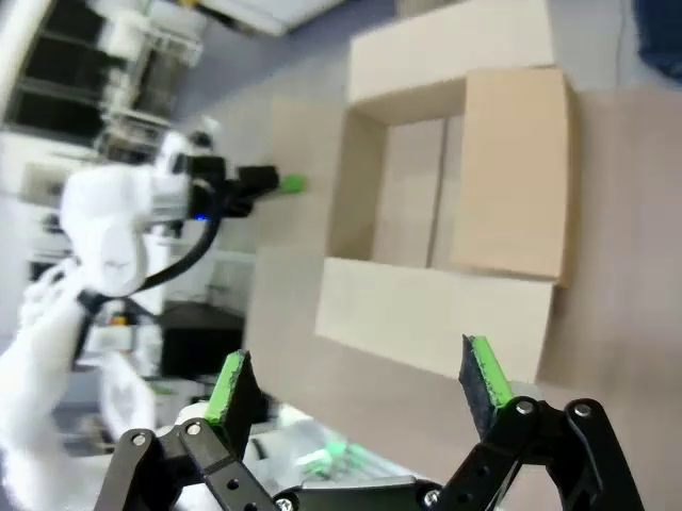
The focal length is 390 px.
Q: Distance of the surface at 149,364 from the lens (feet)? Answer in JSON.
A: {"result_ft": 5.3}
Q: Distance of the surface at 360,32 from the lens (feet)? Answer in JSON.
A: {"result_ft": 6.7}
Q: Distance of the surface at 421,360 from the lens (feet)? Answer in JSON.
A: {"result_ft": 1.5}
